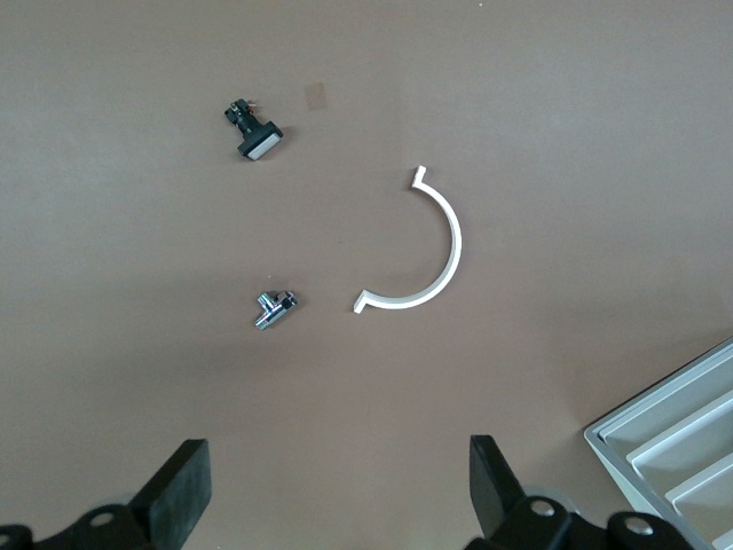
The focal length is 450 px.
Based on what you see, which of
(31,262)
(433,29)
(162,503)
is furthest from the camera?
(31,262)

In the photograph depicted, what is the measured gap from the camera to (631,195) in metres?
0.551

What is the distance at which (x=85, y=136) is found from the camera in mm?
526

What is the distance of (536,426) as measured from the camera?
2.008 feet

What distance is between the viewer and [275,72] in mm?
516

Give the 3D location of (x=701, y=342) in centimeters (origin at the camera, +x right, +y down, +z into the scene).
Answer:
(44.5, 8.3, 59.1)

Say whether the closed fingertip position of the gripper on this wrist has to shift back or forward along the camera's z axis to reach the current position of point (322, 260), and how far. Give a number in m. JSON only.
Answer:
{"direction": "forward", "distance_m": 0.396}

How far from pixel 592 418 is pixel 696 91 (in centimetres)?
43.5

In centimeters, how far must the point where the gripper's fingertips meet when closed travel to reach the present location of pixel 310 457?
49.2

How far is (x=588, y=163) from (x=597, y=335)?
0.224 m

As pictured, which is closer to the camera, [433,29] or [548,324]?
[433,29]

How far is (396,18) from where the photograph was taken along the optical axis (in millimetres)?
507

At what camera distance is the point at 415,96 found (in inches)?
20.62

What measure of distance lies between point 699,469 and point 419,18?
61.9 cm

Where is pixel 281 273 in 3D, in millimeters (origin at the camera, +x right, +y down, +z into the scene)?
(-112, -9, 563)

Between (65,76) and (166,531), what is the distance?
1.903ft

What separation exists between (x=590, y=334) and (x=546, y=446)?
0.170 m

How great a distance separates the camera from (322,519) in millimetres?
634

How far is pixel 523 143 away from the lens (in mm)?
537

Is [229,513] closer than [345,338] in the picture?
No

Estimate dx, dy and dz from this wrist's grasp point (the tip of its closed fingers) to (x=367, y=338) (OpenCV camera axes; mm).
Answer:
(6, 14, 418)

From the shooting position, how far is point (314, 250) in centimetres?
55.8

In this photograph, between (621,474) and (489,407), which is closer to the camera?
(621,474)

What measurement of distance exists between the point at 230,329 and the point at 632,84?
57.9 cm

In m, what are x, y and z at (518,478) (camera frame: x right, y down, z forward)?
(0.211, 0.282, 0.627)

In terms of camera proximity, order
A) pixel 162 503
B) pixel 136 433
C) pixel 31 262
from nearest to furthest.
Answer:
pixel 162 503, pixel 31 262, pixel 136 433

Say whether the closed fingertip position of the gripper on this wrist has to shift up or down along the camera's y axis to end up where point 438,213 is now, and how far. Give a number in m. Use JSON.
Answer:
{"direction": "up", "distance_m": 0.144}
